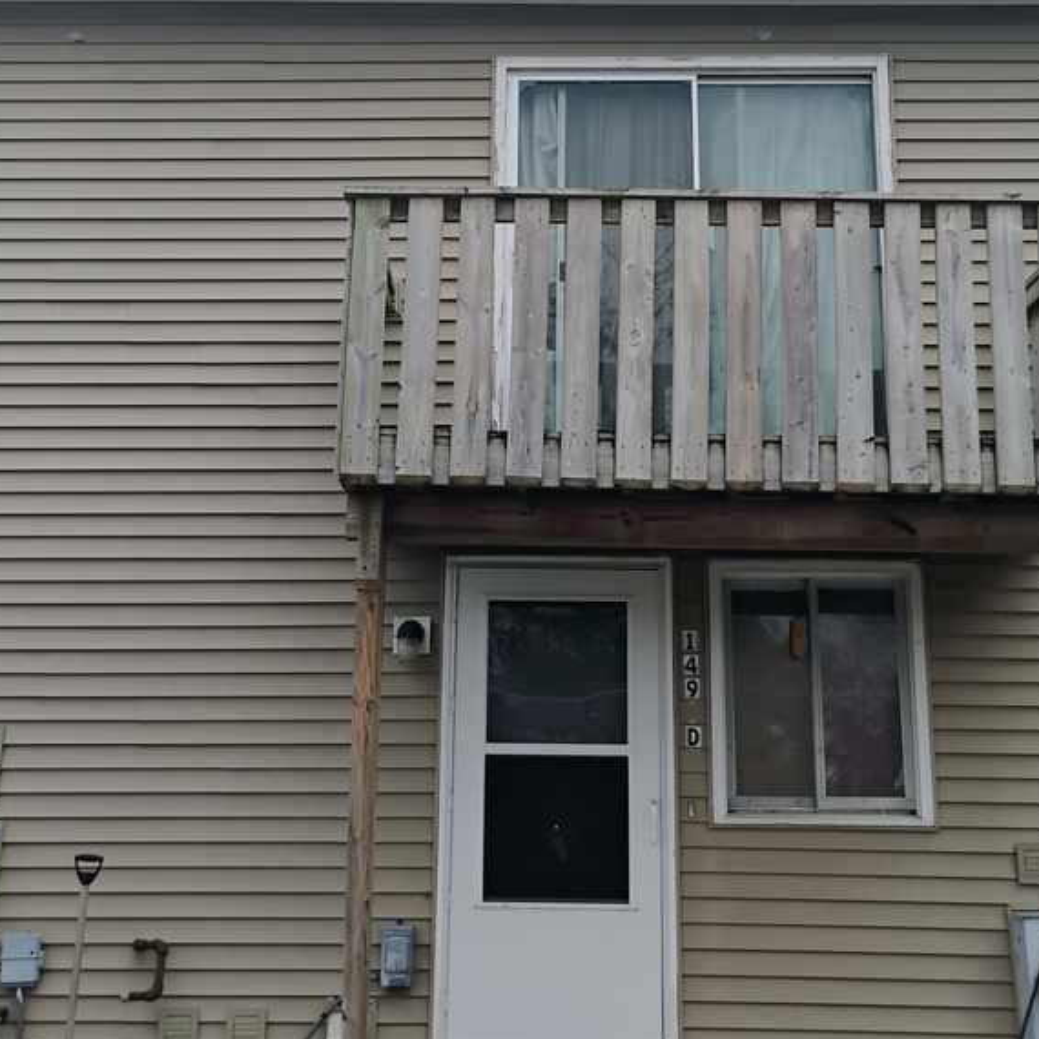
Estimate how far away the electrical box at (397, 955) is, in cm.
665.2
